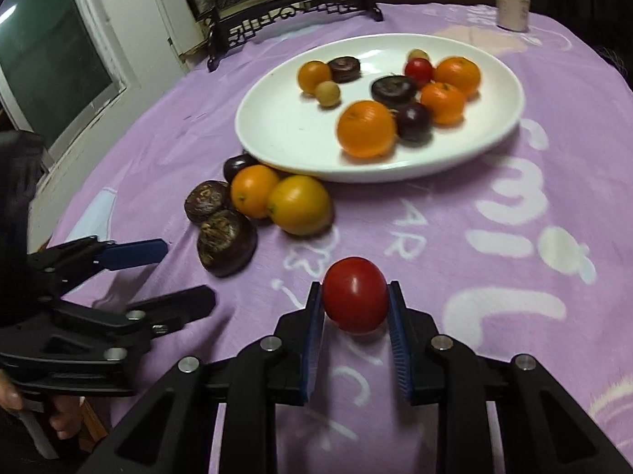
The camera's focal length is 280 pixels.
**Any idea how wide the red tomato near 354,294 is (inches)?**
Maybe 1.1 in.

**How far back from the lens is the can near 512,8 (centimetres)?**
Estimated at 34.2 cm.

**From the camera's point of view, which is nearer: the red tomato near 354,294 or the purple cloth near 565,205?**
I'd say the red tomato.

